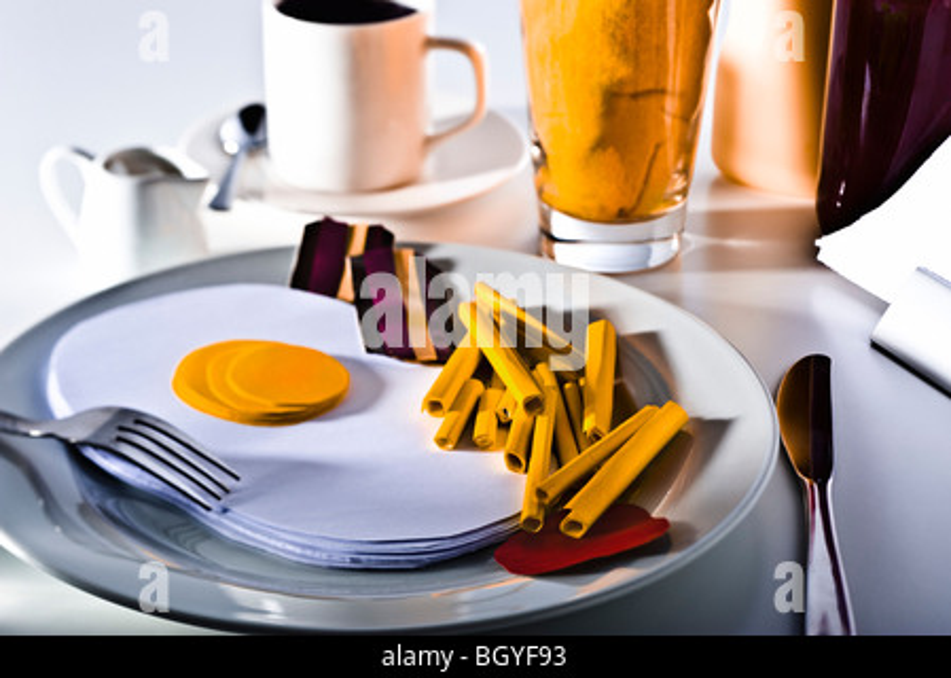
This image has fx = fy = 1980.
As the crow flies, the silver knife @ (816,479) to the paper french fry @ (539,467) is 4 inches.
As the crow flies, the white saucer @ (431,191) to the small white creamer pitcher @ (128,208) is 6 inches.
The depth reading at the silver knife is 27 inches.
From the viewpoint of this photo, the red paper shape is 25 inches away.
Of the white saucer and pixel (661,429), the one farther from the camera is the white saucer.
